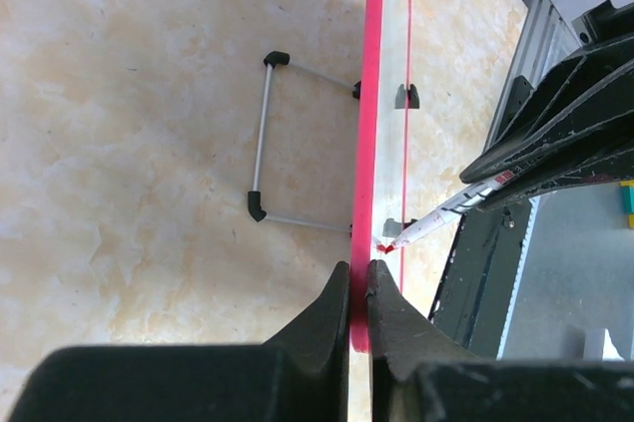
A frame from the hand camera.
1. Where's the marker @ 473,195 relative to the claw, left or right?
right
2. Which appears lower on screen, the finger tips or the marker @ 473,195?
the finger tips
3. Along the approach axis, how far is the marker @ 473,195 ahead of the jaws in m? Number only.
0.067
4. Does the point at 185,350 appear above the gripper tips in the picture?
no
